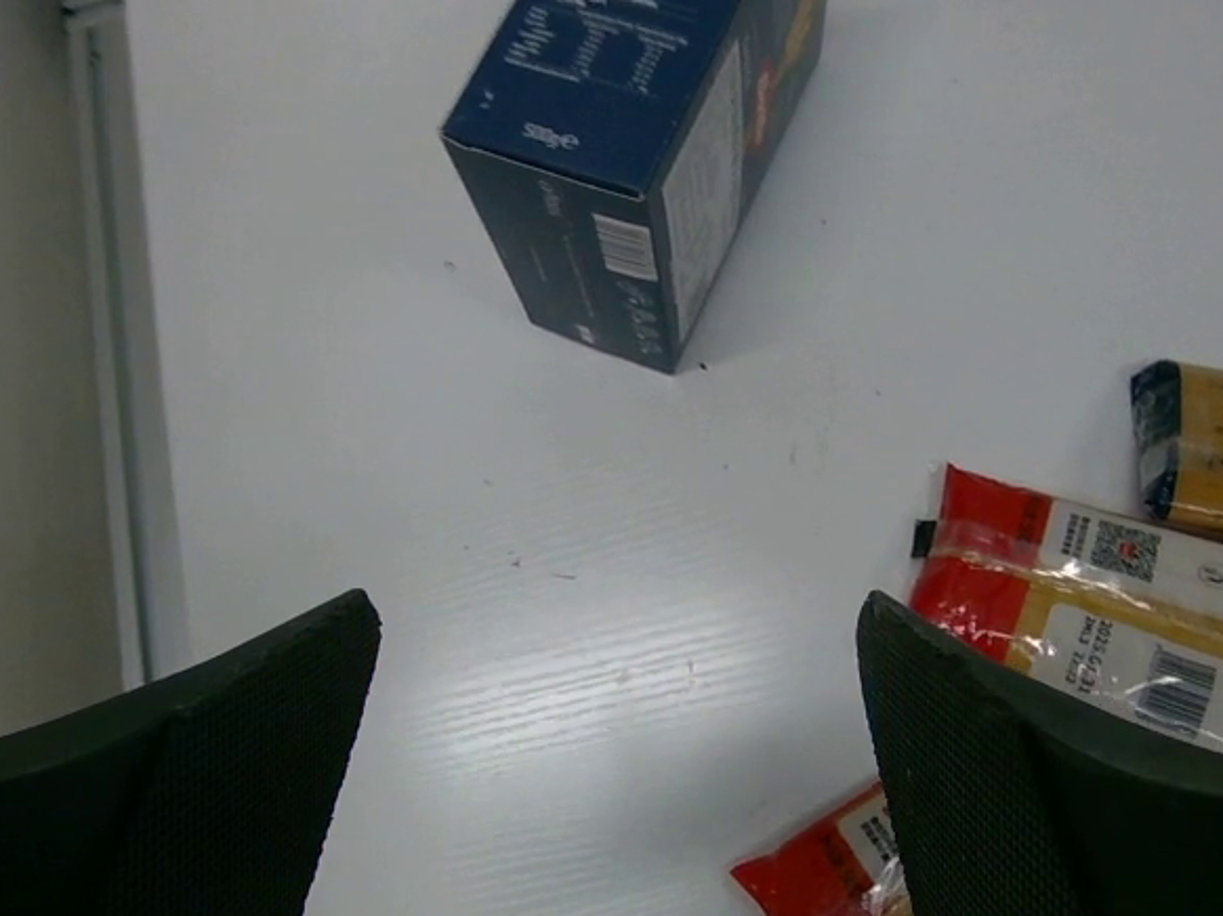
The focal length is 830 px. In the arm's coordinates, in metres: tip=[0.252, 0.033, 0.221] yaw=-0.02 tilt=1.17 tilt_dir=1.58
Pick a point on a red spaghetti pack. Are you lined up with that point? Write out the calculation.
Red spaghetti pack: pixel (828, 891)
Where the gripper would land if lowered vertically: (675, 690)
Gap right in the picture ≈ 0.058 m
Gap up in the picture ≈ -0.077 m
Picture right, in the arm's axes = (cos(yaw), sin(yaw)) = (cos(-0.02), sin(-0.02)) = (1.000, -0.020)
Picture up, in the arm's axes = (-sin(yaw), cos(yaw)) = (0.020, 1.000)
Move = gap right × picture right + gap up × picture up = 0.058 × (1.000, -0.020) + (-0.077) × (0.020, 1.000) = (0.056, -0.078) m
Goal = tip + move = (0.252, 0.033) + (0.056, -0.078) = (0.308, -0.045) m
Length of the move = √(0.056² + (-0.078)²) = 0.096 m
Lined up (within 0.02 m)? 0.096 ≥ 0.02, so no
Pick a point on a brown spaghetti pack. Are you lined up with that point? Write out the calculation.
Brown spaghetti pack: pixel (1179, 631)
Where the gripper would land if lowered vertically: (675, 690)
Gap right in the picture ≈ 0.188 m
Gap up in the picture ≈ 0.017 m
Picture right, in the arm's axes = (cos(yaw), sin(yaw)) = (cos(-0.02), sin(-0.02)) = (1.000, -0.020)
Picture up, in the arm's axes = (-sin(yaw), cos(yaw)) = (0.020, 1.000)
Move = gap right × picture right + gap up × picture up = 0.188 × (1.000, -0.020) + 0.017 × (0.020, 1.000) = (0.188, 0.013) m
Goal = tip + move = (0.252, 0.033) + (0.188, 0.013) = (0.440, 0.046) m
Length of the move = √(0.188² + 0.013²) = 0.188 m
Lined up (within 0.02 m)? 0.188 ≥ 0.02, so no
